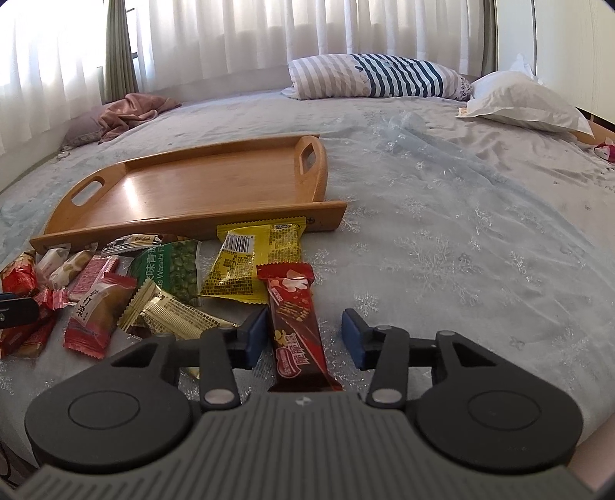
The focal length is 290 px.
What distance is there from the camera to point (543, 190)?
1.040ft

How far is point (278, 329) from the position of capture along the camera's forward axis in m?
0.134

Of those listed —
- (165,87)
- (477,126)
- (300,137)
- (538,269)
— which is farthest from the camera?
(165,87)

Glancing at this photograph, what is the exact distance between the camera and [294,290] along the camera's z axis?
0.534 feet

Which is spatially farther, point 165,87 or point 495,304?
point 165,87

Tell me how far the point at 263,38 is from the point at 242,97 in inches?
17.56

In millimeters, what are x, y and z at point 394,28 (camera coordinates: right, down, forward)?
(526, -1278, 1268)

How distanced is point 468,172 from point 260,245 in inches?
11.56

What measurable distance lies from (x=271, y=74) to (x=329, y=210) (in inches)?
62.78

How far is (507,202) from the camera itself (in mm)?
275

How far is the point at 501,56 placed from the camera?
1111 mm

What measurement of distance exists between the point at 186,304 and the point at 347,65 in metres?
1.278

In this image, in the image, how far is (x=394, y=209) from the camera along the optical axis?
0.890ft

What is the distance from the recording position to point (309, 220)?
0.241 metres

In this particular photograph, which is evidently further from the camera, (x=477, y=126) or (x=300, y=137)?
(x=477, y=126)

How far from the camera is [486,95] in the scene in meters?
0.726

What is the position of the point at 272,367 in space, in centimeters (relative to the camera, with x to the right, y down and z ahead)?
(-1.7, 6.3, 14.0)

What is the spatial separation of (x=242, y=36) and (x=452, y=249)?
172.4cm

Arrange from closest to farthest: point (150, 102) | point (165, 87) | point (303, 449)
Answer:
point (303, 449) → point (150, 102) → point (165, 87)

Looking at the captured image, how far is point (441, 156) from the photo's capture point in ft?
1.169

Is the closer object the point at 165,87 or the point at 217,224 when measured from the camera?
the point at 217,224

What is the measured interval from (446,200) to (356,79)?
40.60 inches

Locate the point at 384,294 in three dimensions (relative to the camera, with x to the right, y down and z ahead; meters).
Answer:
(0.052, 0.031, 0.181)
